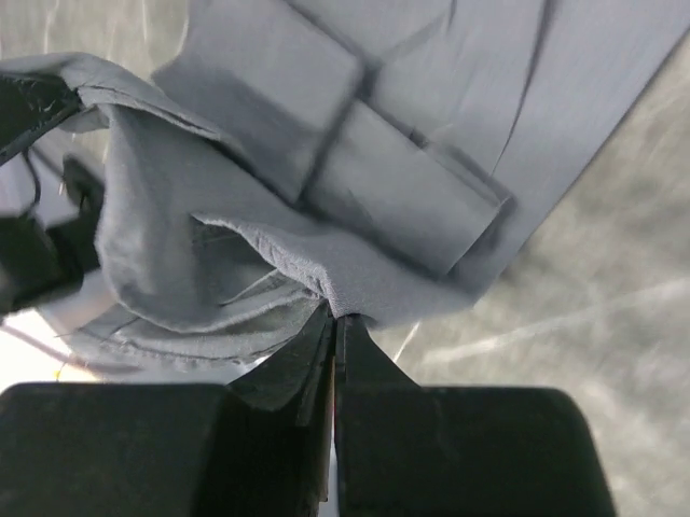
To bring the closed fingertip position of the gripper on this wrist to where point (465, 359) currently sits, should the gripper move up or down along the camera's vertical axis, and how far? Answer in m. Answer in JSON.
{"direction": "down", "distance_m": 0.049}

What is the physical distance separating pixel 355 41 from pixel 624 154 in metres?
0.14

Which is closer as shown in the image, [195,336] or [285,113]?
[195,336]

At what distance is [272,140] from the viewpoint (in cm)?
24.4

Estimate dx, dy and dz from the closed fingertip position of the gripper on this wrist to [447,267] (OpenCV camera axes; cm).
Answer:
(5.7, -1.2, 8.2)

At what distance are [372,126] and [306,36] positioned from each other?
0.06 m

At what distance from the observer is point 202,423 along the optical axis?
0.105 ft

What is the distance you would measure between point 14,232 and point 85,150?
0.394 ft

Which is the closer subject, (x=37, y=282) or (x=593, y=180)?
(x=593, y=180)

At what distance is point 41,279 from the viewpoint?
379mm

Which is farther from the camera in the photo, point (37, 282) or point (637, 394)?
point (37, 282)

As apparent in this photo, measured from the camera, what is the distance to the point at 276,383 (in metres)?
0.08

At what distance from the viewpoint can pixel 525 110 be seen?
0.625 feet

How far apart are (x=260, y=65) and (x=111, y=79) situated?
0.274 feet

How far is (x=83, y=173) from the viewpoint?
46.4 cm

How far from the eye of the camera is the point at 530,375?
254 mm

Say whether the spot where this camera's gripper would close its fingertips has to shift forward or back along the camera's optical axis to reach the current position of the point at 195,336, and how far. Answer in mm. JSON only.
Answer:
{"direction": "forward", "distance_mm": 25}

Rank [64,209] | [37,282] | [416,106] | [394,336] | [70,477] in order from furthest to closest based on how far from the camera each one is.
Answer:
1. [64,209]
2. [37,282]
3. [394,336]
4. [416,106]
5. [70,477]

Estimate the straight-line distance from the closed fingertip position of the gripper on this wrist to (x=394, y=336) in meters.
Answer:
0.17

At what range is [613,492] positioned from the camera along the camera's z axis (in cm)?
25.7

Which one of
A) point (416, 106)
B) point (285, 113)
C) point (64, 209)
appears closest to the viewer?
point (416, 106)

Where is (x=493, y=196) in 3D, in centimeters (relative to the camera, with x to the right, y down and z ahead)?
(7.0, -3.0, 21.3)

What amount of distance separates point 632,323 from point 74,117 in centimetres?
28.5

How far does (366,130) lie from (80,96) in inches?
5.39

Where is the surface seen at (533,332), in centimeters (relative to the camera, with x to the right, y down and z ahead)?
(10.2, 4.3, 24.0)

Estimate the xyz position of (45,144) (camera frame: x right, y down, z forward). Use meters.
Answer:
(-0.363, -0.132, 0.495)

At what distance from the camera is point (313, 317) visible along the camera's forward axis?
0.12 meters
